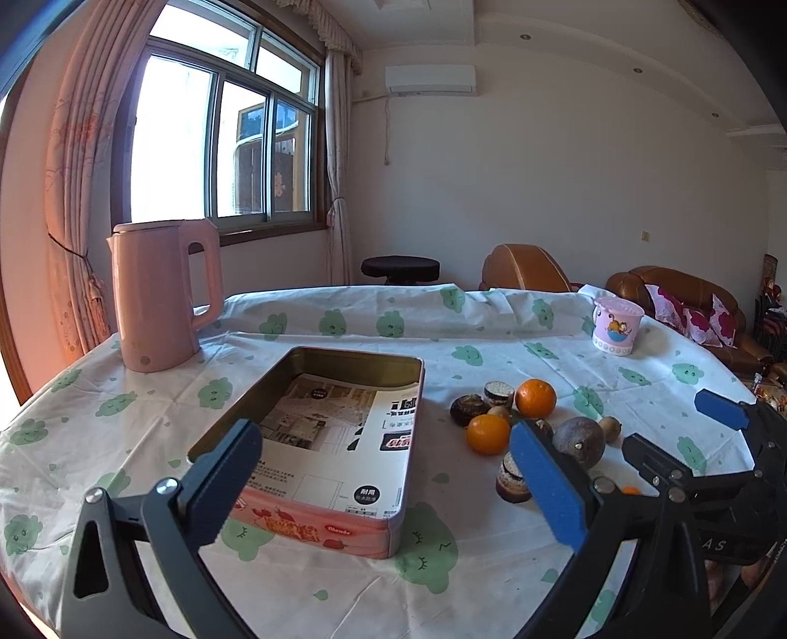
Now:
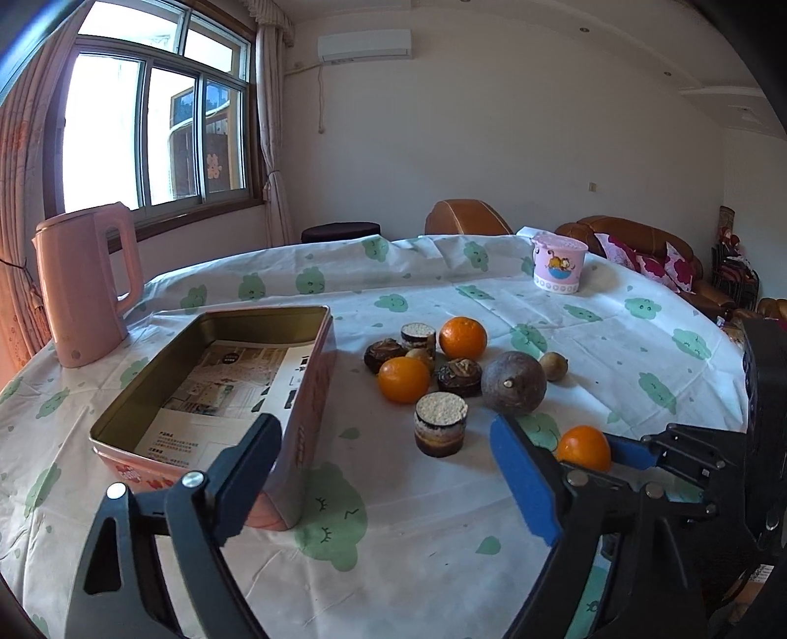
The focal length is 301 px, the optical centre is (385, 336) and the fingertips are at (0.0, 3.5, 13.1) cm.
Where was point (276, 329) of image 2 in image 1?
[365, 371]
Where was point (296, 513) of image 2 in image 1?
[397, 545]
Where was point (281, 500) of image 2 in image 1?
[394, 535]
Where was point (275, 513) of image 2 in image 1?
[385, 545]
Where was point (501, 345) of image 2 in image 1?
[566, 406]
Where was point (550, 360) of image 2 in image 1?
[607, 423]
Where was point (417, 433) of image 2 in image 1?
[500, 482]
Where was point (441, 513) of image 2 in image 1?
[517, 549]
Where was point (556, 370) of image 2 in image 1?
[611, 432]
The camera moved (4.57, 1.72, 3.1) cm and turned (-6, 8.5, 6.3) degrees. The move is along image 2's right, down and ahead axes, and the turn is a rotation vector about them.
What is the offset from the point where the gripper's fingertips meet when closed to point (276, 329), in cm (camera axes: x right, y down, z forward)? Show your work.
Match in image 1: (365, 371)
Lens distortion: too large to triangulate
Depth ≈ 29.6 cm
Right of the camera ≈ -11.2 cm
Down from the camera ≈ -0.7 cm
Offset = (right, down, depth) - fingertips = (-11.2, -0.7, 29.6) - (0.0, 3.5, 13.1) = (-11.2, -4.2, 16.5) cm
Between the fingers? no
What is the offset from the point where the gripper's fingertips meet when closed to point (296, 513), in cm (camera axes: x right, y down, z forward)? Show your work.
Match in image 1: (397, 545)
Lens distortion: too large to triangulate
Depth ≈ 13.8 cm
Right of the camera ≈ -4.8 cm
Down from the camera ≈ 9.6 cm
Offset = (right, down, depth) - fingertips = (-4.8, 9.6, 13.8) - (0.0, 3.5, 13.1) = (-4.8, 6.1, 0.7) cm
Between the fingers? no
